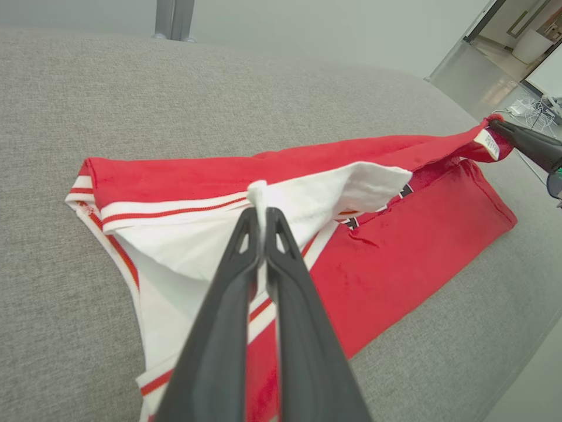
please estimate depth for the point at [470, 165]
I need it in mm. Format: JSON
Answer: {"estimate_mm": 384}
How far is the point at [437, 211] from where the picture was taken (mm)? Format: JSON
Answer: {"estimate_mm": 312}
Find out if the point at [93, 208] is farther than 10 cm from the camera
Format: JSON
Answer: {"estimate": true}
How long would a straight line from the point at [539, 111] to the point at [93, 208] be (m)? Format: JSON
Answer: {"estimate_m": 3.455}
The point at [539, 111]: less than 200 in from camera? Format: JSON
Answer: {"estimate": true}
